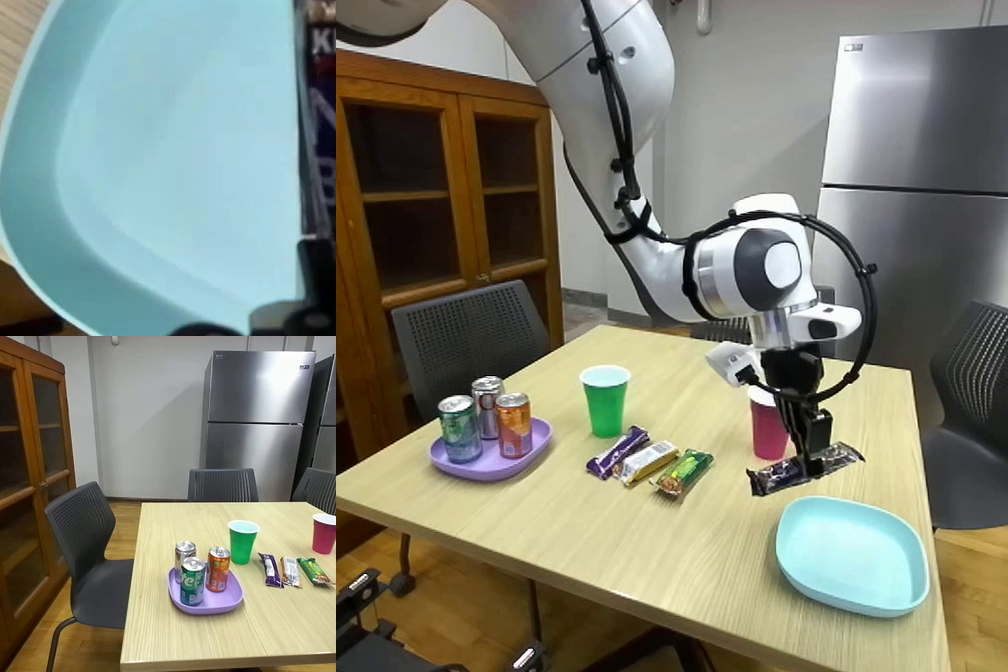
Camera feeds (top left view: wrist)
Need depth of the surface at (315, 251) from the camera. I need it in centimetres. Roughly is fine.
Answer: 16
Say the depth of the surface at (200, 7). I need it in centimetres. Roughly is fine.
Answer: 26
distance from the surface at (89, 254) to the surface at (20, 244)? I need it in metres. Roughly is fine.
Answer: 0.03
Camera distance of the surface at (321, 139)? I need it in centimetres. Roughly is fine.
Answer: 14
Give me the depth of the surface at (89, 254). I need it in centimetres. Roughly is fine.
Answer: 32
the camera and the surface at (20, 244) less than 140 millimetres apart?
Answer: No
